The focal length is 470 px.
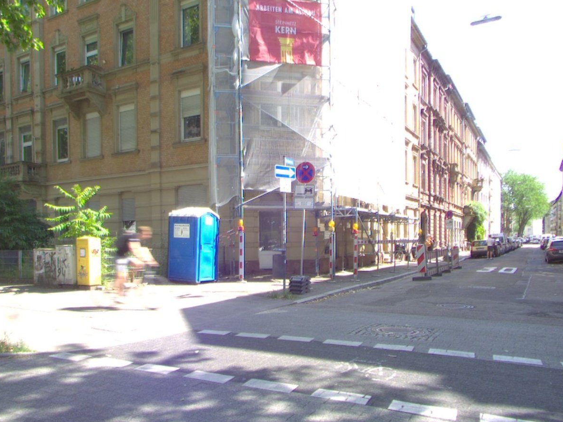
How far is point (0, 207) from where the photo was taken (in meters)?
15.3

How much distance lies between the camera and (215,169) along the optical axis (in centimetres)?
1518

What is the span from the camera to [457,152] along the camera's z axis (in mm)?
54273

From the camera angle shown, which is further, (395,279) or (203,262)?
(395,279)

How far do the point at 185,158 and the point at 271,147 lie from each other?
12.6ft

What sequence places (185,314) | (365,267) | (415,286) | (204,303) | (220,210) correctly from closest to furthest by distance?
(185,314) < (204,303) < (415,286) < (220,210) < (365,267)

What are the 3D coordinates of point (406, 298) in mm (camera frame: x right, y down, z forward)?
(3263, 2221, 12375)

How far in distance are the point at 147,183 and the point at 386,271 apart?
37.5ft

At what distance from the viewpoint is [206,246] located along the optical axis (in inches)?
561

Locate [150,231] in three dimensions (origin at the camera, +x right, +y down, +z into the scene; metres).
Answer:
(-5.55, 0.85, 19.52)

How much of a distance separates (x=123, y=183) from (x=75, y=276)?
901 centimetres

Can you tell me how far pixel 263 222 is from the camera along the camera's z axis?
18.3m

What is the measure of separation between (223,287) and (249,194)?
506 cm

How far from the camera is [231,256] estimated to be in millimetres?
17166

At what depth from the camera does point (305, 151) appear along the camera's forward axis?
634 inches

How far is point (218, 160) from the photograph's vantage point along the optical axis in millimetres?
15062

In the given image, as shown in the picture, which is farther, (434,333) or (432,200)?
(432,200)

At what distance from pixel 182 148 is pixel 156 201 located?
239cm

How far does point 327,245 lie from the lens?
1813 cm

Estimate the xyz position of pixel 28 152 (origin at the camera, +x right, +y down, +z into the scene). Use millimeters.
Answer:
(-13421, -2992, 24224)

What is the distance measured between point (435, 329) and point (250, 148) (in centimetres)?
1007

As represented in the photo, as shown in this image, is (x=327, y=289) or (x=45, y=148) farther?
(x=45, y=148)

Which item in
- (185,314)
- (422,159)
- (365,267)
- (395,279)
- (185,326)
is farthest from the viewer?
(422,159)
